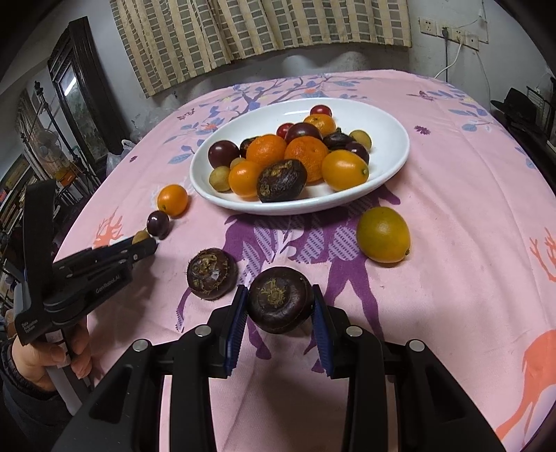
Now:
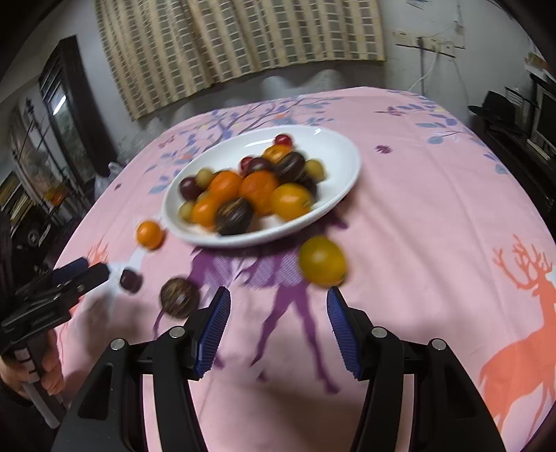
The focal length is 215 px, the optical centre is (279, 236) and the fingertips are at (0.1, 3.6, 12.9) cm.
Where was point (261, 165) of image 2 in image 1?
[306, 131]
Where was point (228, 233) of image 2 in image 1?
[273, 199]
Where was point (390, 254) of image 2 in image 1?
[445, 232]
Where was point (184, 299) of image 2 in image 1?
[220, 276]
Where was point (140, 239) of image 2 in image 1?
[162, 206]
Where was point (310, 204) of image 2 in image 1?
[368, 173]
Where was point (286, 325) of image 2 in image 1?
[344, 305]
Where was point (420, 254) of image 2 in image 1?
[472, 235]
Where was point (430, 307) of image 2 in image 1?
[486, 289]
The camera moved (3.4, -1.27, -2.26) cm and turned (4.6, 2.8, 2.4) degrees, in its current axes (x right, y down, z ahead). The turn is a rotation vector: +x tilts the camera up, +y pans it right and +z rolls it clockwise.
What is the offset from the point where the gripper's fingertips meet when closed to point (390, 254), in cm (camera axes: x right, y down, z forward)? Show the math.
Same point in image 1: (445, 232)
Lens distortion: too large to triangulate
Estimated depth ≈ 16.5 cm
Right of the camera ≈ 9.5 cm
Down from the camera ≈ 1.5 cm
From the fingertips = (right, down, depth) − fingertips = (9.5, 1.5, 16.5) − (0.1, 3.6, 12.9) = (9.4, -2.1, 3.6) cm
Would closing now pinch that exact spot? no
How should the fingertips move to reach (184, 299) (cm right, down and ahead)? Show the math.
Same point in image 1: (220, 276)
Lens distortion: too large to triangulate
Estimated depth ≈ 17.0 cm
Right of the camera ≈ -8.3 cm
Down from the camera ≈ 5.5 cm
From the fingertips = (right, down, depth) − fingertips = (-8.3, 5.5, 17.0) − (0.1, 3.6, 12.9) = (-8.4, 1.9, 4.1) cm
Would closing now pinch that exact spot? no
